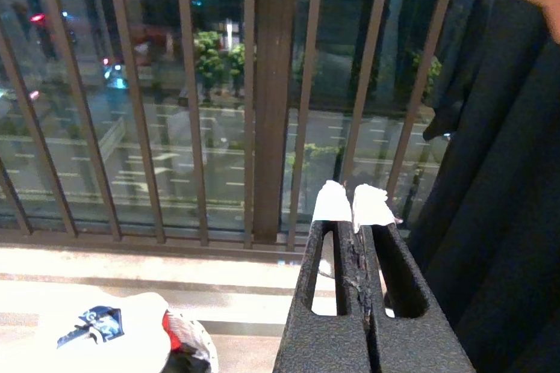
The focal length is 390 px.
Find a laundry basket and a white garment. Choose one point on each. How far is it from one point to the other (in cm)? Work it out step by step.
Laundry basket: pixel (204, 366), depth ≈ 79.9 cm
White garment: pixel (109, 349), depth ≈ 76.5 cm
Gap in the image plane ≈ 18.4 cm
Depth gap = 79.9 - 76.5 = 3.4 cm
Total distance = sqrt(gap in the image plane^2 + depth gap^2) = sqrt(18.4^2 + 3.4^2) = 18.7 cm
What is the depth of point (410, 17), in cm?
78.6
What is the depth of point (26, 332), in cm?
122.4
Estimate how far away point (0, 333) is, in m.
1.220
